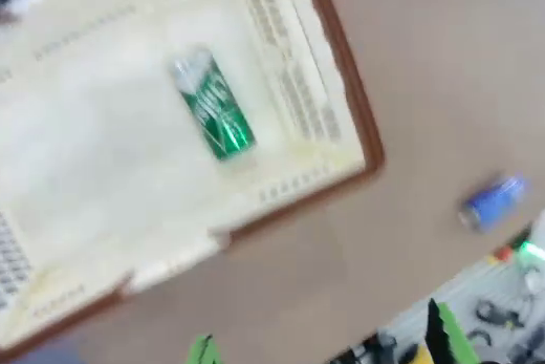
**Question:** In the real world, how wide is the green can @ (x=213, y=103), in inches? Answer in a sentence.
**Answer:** From the image, the width of the green can @ (x=213, y=103) is estimated at 1.9 inches.

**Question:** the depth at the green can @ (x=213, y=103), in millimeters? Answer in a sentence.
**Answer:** The estimated depth of the green can @ (x=213, y=103) from the camera is 394 millimeters.

